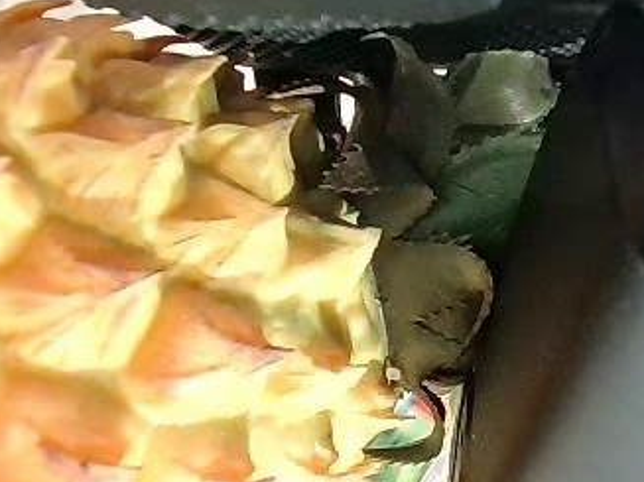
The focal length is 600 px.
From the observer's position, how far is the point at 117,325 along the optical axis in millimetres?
80

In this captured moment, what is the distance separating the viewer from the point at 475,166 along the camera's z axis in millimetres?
80

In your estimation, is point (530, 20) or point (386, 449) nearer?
point (530, 20)

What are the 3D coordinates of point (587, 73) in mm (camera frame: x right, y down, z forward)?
(27, -17, 57)

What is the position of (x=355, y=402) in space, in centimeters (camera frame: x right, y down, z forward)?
(0.5, 2.2, 8.1)

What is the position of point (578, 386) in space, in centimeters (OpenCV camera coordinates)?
(2.7, 1.5, 5.9)

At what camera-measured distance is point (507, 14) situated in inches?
2.49

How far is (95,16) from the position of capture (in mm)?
85

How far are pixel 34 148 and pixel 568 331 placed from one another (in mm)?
65

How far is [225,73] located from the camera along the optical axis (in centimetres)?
8.3

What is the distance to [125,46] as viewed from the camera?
0.278ft

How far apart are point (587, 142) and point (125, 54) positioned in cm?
6.1

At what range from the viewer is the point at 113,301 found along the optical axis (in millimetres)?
79

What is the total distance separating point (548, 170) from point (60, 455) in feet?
0.224

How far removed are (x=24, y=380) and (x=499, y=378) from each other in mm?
58

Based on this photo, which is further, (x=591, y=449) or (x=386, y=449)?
(x=386, y=449)

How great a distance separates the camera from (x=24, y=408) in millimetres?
82

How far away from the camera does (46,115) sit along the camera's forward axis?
0.262ft
